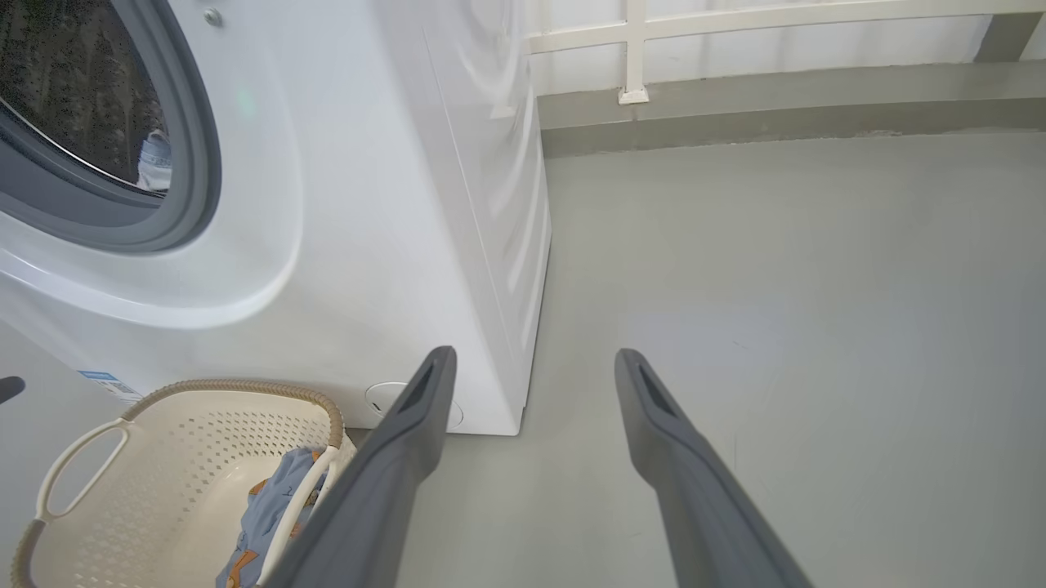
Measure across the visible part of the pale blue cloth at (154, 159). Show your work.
True size: about 6.0 cm
Edge pixels: (153, 191), (156, 130)
Apparent size = sqrt((156 - 153)^2 + (191 - 130)^2) = 61 px
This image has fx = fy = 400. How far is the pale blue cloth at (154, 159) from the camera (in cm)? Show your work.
Depth = focal length * true size / apparent size = 400 * 6.0 / 61 = 39.3 cm
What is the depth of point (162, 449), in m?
0.46
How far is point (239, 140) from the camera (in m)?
0.25
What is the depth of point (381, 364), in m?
0.38
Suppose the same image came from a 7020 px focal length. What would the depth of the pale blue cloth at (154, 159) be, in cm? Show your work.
Depth = focal length * true size / apparent size = 7020 * 6.0 / 61 = 690.5 cm
